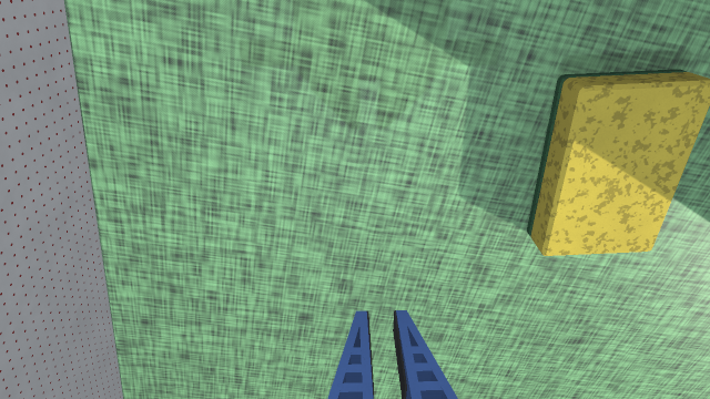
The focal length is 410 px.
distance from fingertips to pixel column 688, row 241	0.25 metres
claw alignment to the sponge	right: 0.13 metres; up: 0.03 metres
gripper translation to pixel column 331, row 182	left: 0.02 metres; up: 0.00 metres; forward: 0.11 metres
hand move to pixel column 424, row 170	right: 0.03 metres; up: 0.01 metres; forward: 0.11 metres
